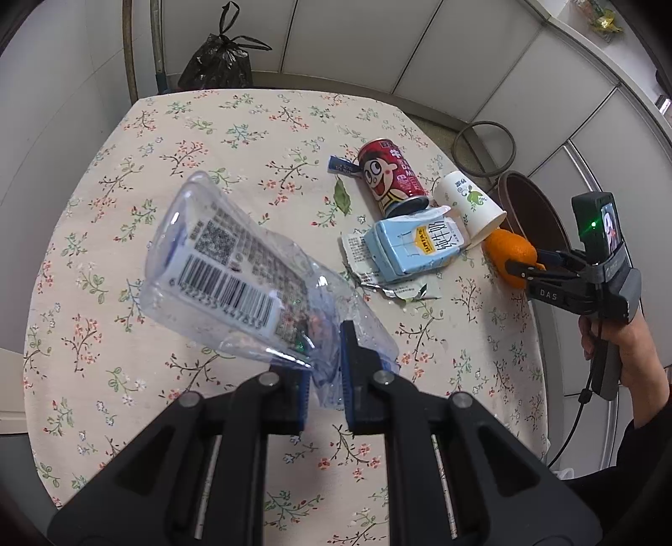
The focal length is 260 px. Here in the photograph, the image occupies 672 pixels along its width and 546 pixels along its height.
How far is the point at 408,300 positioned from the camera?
232 millimetres

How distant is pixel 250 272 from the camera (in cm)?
8.9

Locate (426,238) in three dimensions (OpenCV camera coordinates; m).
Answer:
(0.097, -0.025, 0.234)

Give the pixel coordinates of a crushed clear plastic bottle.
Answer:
[235, 273]

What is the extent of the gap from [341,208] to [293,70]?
702 millimetres

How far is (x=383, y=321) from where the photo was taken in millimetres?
227

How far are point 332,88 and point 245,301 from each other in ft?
2.978

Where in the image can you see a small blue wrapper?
[342,165]

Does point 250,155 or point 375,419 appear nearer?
point 375,419

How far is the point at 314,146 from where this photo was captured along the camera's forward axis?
0.954 ft

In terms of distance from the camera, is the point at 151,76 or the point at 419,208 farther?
the point at 151,76

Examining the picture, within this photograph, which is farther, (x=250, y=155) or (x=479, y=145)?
(x=479, y=145)

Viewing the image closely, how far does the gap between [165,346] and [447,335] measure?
0.858ft

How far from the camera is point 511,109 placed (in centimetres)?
64.8

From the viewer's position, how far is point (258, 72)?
644 mm

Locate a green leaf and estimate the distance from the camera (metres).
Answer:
(342, 200), 0.268 metres

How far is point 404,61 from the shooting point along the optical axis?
0.635 m

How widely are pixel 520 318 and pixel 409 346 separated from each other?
199mm

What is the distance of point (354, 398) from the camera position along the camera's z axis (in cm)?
7.0

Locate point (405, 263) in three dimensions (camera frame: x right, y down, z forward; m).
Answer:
(0.067, -0.001, 0.209)

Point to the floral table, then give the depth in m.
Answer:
[126, 189], 0.203 m
